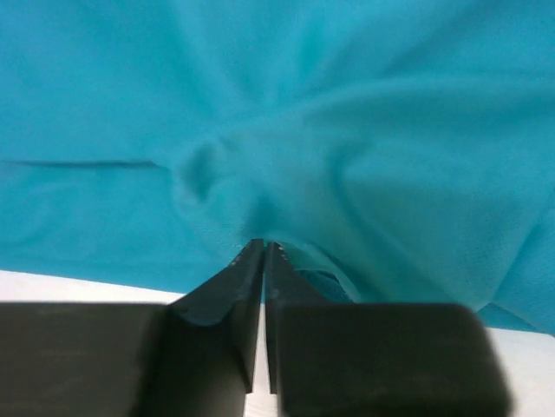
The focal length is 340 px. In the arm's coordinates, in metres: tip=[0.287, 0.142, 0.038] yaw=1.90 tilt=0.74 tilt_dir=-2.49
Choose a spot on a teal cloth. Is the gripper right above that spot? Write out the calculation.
Teal cloth: at (375, 136)
Spot straight below the gripper: (270, 244)
Offset right in the picture ≈ 0.044 m
Offset up in the picture ≈ 0.049 m
Picture right, in the arm's axes = (cos(yaw), sin(yaw)) = (cos(1.90), sin(1.90)) = (-0.323, 0.946)
Picture up, in the arm's axes = (-sin(yaw), cos(yaw)) = (-0.946, -0.323)
Move = offset right × picture right + offset up × picture up = 0.044 × (-0.323, 0.946) + 0.049 × (-0.946, -0.323) = (-0.061, 0.026) m
Goal = tip + move = (0.287, 0.142) + (-0.061, 0.026) = (0.226, 0.168) m
Length of the move = √((-0.061)² + 0.026²) = 0.066 m
Lined up (within 0.02 m)? 0.066 ≥ 0.02, so no
